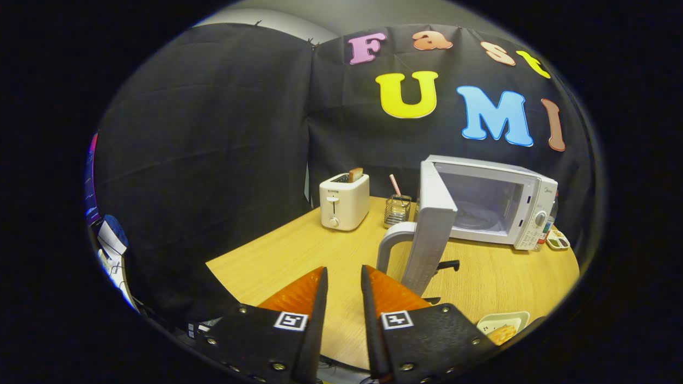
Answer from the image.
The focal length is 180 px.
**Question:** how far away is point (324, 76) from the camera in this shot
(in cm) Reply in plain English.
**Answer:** Roughly 86.4cm.

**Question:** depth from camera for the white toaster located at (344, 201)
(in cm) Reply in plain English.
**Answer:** Depth: 51.6cm.

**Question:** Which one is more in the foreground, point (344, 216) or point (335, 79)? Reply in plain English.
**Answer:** Point (344, 216) is the nearer one.

